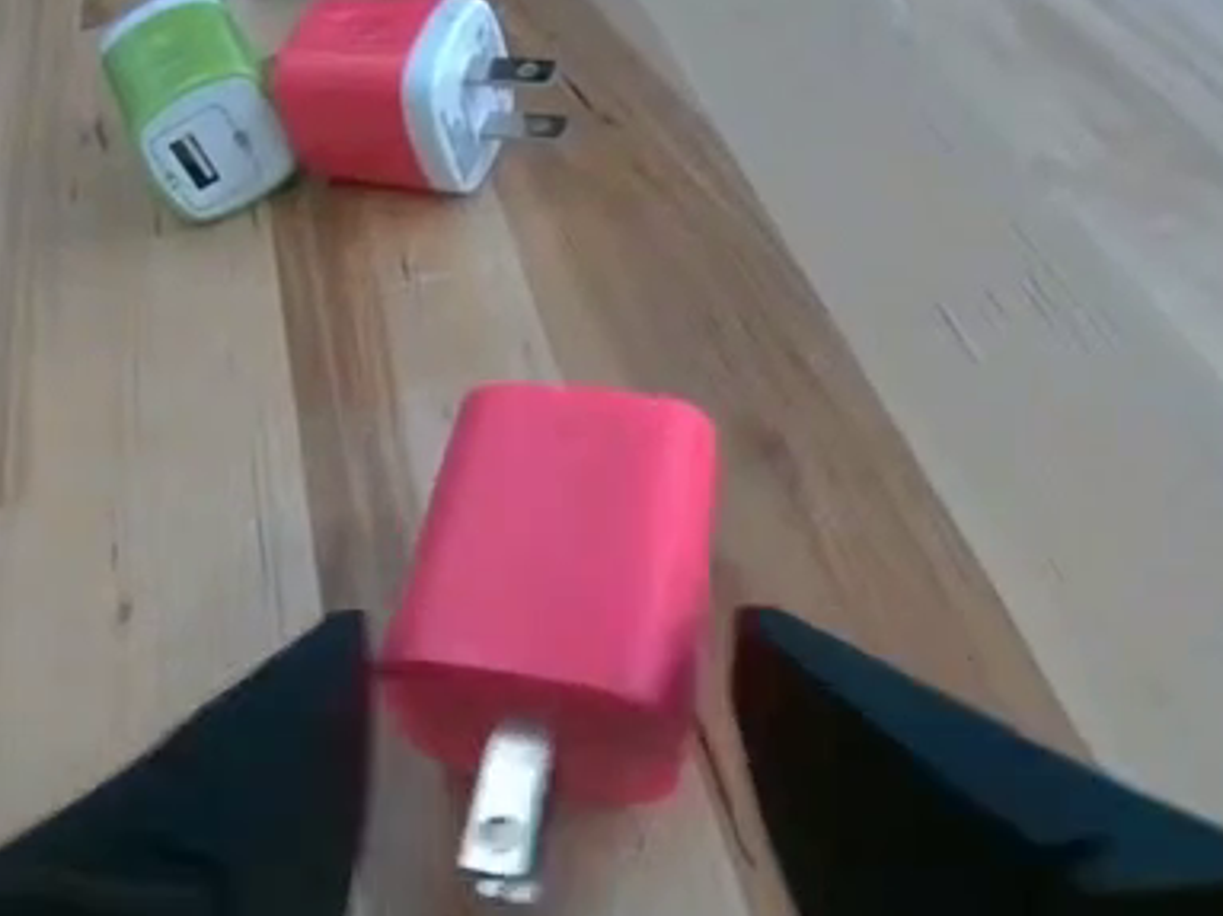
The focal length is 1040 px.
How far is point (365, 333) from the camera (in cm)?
18.0
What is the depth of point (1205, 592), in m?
0.126
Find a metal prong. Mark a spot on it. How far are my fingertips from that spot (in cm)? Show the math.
Where the fingertips would meet: pixel (574, 645), depth ≈ 10.9 cm
Metal prong: pixel (506, 805), depth ≈ 9.9 cm
Ahead = object depth − fingertip depth = 9.9 − 10.9 = -1.0 cm
Right of the fingertips ≈ -0.7 cm
Down from the fingertips ≈ 1.4 cm
Total distance = √(ahead² + right² + down²) = √((-1.0)² + (-0.7)² + 1.4²) = 1.9 cm
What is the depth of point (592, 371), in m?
0.166
